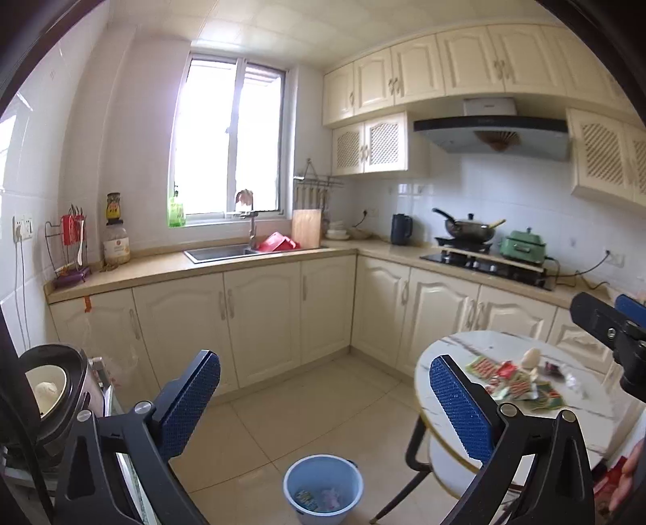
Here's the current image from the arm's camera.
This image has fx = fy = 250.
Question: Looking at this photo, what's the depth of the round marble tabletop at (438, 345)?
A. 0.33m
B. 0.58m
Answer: B.

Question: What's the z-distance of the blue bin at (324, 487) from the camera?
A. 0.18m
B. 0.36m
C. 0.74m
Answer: C.

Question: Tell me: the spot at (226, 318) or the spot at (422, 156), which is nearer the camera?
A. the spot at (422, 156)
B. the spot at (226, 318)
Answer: B.

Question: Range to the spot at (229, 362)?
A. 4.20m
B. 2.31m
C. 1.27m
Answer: C.

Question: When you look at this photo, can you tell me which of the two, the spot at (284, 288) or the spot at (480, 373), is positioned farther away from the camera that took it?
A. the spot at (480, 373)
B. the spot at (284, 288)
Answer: B.

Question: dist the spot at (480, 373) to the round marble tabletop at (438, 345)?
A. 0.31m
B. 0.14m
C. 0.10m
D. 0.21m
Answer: B.

